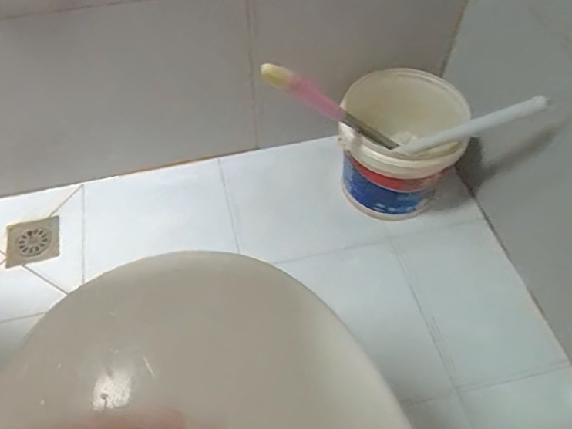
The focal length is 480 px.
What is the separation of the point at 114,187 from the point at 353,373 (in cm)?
84.0

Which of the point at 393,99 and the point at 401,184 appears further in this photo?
the point at 393,99

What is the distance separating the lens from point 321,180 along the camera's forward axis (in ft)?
3.421

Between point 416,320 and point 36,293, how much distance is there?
0.746 metres

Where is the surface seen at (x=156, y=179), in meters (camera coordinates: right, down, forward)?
(-0.293, -0.080, 1.089)

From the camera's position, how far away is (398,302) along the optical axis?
0.895 metres

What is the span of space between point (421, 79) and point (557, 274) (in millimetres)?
567

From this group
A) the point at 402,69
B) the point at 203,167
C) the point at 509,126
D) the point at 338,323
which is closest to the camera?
the point at 338,323

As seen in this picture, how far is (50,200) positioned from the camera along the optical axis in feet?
3.498

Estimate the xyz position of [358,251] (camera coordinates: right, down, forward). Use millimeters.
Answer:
(142, 73, 945)

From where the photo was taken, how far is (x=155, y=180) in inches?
42.73

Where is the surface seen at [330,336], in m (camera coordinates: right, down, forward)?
(0.037, 0.103, 0.405)

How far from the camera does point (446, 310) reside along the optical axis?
873mm

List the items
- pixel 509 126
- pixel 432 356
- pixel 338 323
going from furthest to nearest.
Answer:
pixel 432 356
pixel 509 126
pixel 338 323

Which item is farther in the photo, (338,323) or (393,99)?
(393,99)

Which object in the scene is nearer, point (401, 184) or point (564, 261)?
point (401, 184)

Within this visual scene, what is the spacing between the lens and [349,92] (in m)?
1.029

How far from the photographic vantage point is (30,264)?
0.974 m

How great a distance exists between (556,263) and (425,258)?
1.319 ft

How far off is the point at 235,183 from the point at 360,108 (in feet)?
1.054

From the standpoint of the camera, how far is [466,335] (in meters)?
0.847

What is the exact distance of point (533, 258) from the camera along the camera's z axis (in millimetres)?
1130

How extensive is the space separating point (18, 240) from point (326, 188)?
660 mm
